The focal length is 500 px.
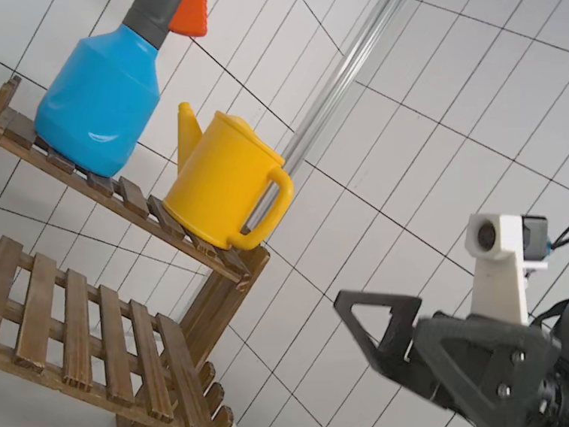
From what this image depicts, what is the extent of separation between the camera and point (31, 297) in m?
0.44

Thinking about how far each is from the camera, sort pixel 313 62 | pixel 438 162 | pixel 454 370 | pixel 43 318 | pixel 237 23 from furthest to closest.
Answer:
pixel 313 62 > pixel 438 162 > pixel 237 23 > pixel 43 318 > pixel 454 370

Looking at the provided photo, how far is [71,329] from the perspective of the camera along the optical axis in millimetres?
444

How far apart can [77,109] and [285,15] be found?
17.90 inches

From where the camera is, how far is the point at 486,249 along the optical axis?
1.208 feet

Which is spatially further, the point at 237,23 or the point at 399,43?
the point at 399,43

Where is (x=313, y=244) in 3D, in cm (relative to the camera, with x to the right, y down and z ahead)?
(4.9, 5.5, 91.4)

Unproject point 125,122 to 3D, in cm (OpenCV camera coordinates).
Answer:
(-15.1, -8.0, 47.1)

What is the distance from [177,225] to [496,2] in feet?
2.11

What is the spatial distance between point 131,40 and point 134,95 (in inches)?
1.80

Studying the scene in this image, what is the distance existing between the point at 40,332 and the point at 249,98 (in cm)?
53.8

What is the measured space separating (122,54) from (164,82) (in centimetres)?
26.7

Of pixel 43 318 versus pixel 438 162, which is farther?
pixel 438 162

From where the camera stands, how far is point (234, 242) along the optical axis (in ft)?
1.81

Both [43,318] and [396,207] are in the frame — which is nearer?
[43,318]

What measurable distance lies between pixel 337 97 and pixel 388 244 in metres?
0.27

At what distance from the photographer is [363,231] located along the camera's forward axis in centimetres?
87.5

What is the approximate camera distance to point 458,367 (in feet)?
1.03

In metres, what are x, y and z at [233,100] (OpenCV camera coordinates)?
(-0.085, -0.168, 0.822)

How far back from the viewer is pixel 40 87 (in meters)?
0.59

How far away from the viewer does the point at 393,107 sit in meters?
0.90

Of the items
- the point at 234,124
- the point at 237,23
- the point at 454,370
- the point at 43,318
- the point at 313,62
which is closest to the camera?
the point at 454,370

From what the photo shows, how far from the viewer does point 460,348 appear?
32.5cm
